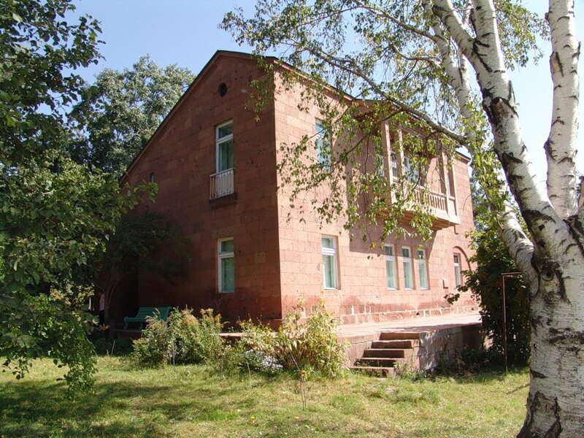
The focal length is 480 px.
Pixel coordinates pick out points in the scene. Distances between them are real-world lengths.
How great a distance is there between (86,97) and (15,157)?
3.16ft

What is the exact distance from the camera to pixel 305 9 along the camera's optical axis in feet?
26.8

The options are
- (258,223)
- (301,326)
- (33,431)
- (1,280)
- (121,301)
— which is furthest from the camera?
(121,301)

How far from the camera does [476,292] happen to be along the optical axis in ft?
35.3

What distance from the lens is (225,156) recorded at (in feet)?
46.2

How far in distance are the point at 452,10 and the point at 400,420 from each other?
505 centimetres

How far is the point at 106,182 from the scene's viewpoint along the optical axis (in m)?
4.94

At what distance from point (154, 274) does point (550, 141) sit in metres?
12.8

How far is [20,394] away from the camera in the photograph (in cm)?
723

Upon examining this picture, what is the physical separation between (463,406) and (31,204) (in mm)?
5979

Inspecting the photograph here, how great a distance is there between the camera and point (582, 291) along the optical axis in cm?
427

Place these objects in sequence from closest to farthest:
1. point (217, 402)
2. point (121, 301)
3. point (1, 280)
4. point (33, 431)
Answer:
point (1, 280)
point (33, 431)
point (217, 402)
point (121, 301)

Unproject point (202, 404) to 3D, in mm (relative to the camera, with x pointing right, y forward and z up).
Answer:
(-1224, 6547, -2534)

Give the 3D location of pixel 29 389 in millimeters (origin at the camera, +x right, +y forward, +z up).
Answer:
(-4183, 7621, -2717)

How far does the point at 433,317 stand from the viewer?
52.1ft

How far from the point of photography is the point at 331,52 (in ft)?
28.7

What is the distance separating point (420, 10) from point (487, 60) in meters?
3.91

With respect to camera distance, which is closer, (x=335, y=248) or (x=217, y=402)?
(x=217, y=402)

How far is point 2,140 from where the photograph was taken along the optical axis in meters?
4.56

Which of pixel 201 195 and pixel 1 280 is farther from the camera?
pixel 201 195

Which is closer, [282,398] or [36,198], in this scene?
[36,198]

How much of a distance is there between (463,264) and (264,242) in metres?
11.1

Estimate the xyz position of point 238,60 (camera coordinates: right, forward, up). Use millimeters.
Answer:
(-1547, 13789, 4578)
